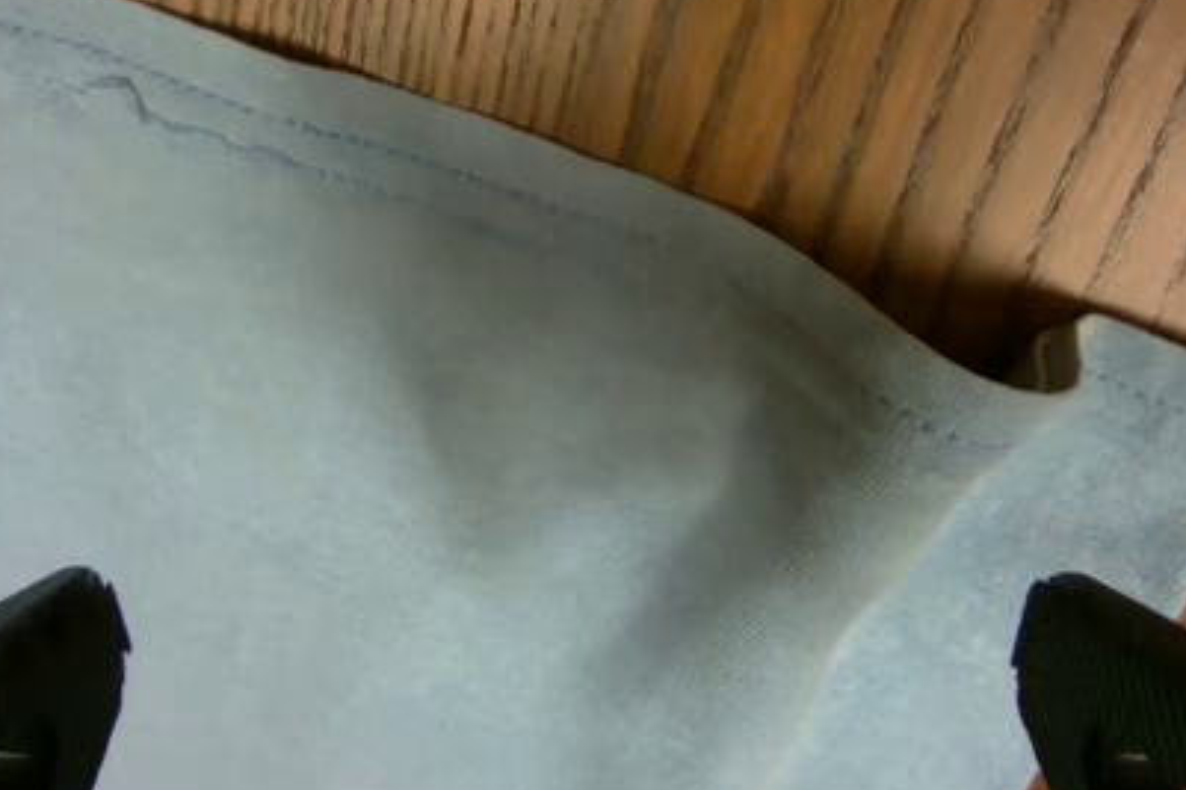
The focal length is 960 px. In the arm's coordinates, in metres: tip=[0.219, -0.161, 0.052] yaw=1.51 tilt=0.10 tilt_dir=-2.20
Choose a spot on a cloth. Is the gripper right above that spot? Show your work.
Cloth: pixel (566, 528)
Spot straight below the gripper: (604, 349)
Gap right in the picture: about -0.006 m
Gap up in the picture: about -0.034 m
Picture right, in the arm's axes = (cos(yaw), sin(yaw)) = (cos(1.51), sin(1.51)) = (0.061, 0.998)
Picture up, in the arm's axes = (-sin(yaw), cos(yaw)) = (-0.998, 0.061)
Move = gap right * picture right + gap up * picture up = -0.006 * (0.061, 0.998) + (-0.034) * (-0.998, 0.061) = (0.034, -0.008) m
New position = tip + move = (0.219, -0.161) + (0.034, -0.008) = (0.253, -0.169) m
Distance to move = sqrt(0.034^2 + (-0.008)^2) = 0.035 m
Lined up (within 0.02 m)? 0.035 >= 0.02, so no
